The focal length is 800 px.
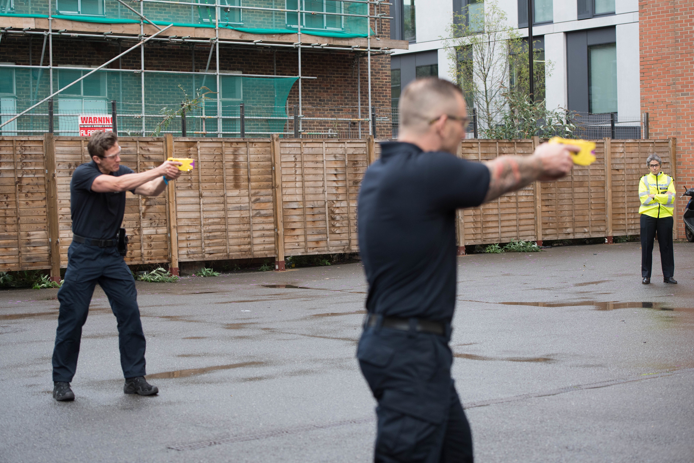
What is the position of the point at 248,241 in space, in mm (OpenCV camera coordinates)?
(-2037, 202, 16553)

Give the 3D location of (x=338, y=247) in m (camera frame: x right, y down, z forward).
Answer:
(-0.19, 0.35, 17.47)

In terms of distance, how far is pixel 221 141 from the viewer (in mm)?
16217

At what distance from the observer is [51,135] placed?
14647mm

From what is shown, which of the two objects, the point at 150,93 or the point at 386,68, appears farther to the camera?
the point at 386,68

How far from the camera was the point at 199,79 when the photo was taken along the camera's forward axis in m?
22.4

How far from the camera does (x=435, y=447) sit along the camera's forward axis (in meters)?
3.01

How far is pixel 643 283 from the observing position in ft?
42.1

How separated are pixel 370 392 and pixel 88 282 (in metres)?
2.47

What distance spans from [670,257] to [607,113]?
15.8 meters

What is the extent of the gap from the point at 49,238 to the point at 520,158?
13086 mm

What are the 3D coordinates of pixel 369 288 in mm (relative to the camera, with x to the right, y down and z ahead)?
(92, 228, 3228)

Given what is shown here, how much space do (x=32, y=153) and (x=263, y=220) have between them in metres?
4.64

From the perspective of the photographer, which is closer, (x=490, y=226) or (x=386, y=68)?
(x=490, y=226)

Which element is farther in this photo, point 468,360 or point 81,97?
point 81,97

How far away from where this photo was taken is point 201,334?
30.5ft

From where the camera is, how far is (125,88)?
841 inches

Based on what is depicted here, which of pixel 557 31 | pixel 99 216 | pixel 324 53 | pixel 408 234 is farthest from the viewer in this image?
pixel 557 31

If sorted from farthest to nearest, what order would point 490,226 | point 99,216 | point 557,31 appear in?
1. point 557,31
2. point 490,226
3. point 99,216

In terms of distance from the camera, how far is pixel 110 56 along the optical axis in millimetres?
22410

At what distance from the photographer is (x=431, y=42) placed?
123 feet

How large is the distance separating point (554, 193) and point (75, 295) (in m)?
15.8

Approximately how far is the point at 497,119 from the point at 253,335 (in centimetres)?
2689
